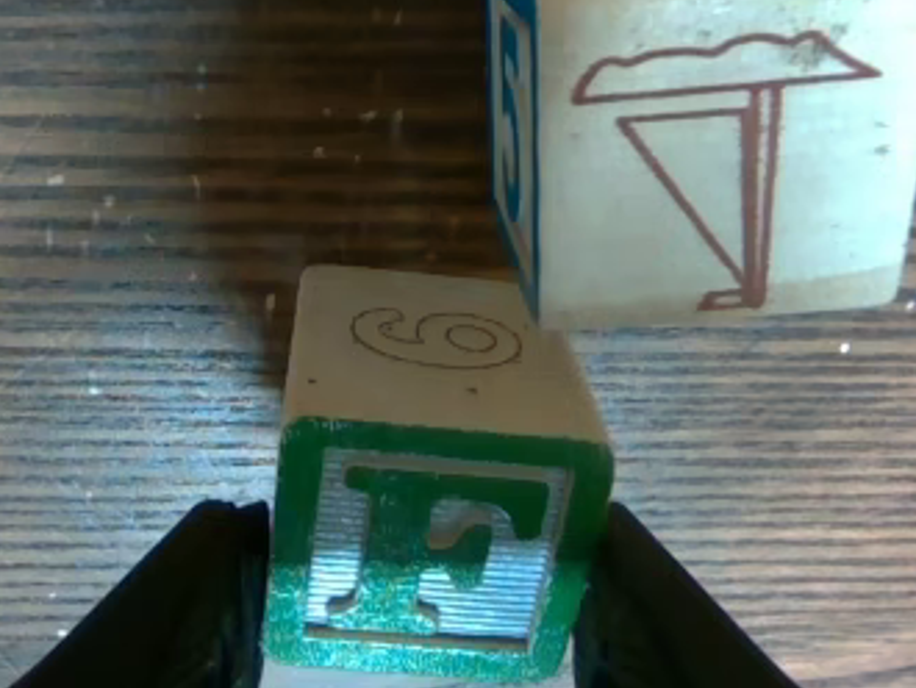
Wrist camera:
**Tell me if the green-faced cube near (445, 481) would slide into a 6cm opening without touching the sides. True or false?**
True

